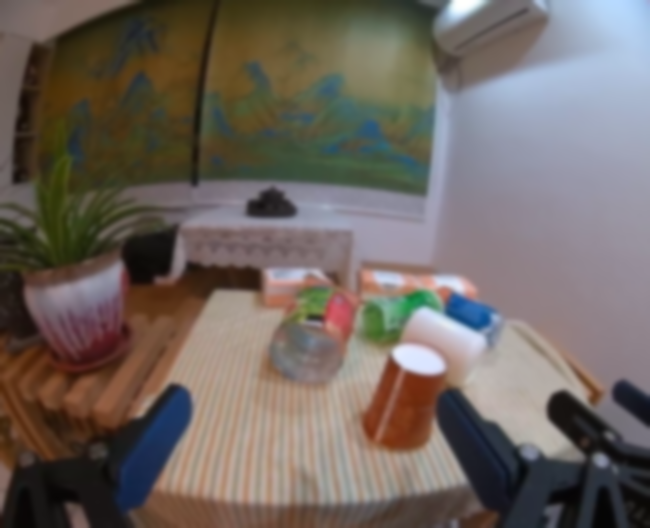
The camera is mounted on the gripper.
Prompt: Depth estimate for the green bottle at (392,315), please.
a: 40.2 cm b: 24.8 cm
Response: a

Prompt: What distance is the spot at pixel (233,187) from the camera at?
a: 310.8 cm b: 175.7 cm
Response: b

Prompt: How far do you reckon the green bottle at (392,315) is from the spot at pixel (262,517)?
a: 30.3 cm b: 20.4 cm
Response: a

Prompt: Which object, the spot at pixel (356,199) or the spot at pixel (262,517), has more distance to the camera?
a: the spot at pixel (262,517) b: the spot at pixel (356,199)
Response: b

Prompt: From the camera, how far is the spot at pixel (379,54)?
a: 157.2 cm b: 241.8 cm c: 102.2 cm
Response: a

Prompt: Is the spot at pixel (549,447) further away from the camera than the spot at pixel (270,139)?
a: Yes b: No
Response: b

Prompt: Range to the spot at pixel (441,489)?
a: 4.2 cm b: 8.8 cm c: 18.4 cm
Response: c

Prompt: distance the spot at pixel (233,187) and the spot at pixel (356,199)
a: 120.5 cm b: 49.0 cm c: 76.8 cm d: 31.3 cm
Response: c

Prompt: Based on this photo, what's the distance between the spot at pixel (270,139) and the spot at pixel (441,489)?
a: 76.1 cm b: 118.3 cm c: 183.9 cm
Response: c

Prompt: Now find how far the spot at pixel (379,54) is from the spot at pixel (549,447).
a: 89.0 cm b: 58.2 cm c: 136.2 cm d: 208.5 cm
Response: d

